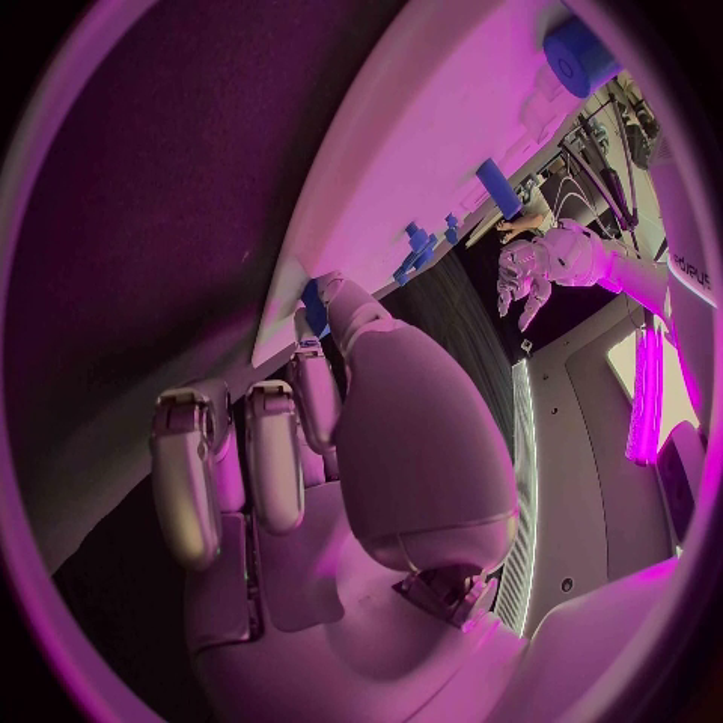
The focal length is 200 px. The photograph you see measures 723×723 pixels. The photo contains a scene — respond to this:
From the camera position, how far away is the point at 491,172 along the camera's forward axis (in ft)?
0.327

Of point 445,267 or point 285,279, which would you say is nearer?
point 285,279

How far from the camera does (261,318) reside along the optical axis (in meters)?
0.127

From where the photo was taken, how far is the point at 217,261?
0.064 metres

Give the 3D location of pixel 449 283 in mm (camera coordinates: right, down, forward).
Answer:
(939, -616, 1844)

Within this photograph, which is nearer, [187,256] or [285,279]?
[187,256]

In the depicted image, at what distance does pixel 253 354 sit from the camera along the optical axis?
6.43 inches

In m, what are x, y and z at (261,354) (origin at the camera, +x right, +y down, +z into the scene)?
(-0.083, -0.005, 0.169)

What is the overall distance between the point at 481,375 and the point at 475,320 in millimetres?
725

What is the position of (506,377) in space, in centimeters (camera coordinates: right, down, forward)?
(193.1, 16.4, 216.9)

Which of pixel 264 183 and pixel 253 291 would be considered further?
pixel 253 291

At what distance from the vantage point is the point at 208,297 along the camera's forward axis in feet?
0.244

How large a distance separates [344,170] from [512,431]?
2.353 meters

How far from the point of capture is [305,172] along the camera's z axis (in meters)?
0.061

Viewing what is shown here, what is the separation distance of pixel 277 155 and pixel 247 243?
32 mm

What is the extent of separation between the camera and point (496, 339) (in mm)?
2442

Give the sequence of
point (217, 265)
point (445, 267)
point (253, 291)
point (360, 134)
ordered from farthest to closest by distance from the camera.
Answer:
point (445, 267), point (253, 291), point (217, 265), point (360, 134)

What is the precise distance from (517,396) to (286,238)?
280.5 cm

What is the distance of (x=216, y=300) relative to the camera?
3.15 inches

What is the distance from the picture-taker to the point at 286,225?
0.078 metres

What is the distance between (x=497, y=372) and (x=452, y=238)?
7.095ft

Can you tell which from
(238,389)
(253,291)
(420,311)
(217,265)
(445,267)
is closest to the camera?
(217,265)
